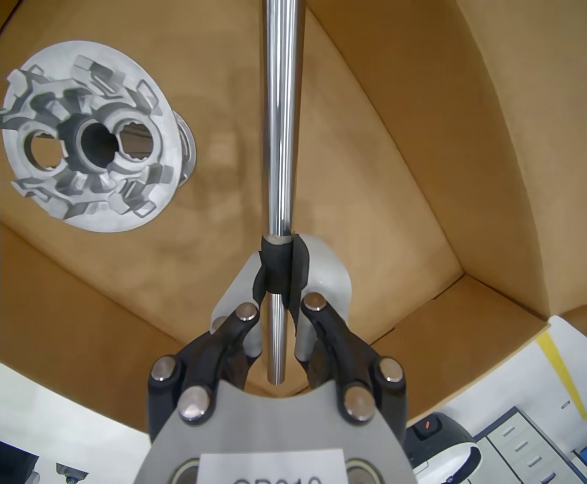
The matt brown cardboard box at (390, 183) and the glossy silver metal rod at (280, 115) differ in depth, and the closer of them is the glossy silver metal rod.
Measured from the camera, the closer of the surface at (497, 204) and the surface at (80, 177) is the surface at (80, 177).
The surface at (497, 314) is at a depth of 0.13 metres.
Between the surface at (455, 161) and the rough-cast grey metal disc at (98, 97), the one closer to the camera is the rough-cast grey metal disc at (98, 97).
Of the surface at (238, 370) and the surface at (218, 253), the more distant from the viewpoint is the surface at (218, 253).
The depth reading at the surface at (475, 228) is 0.13 metres.
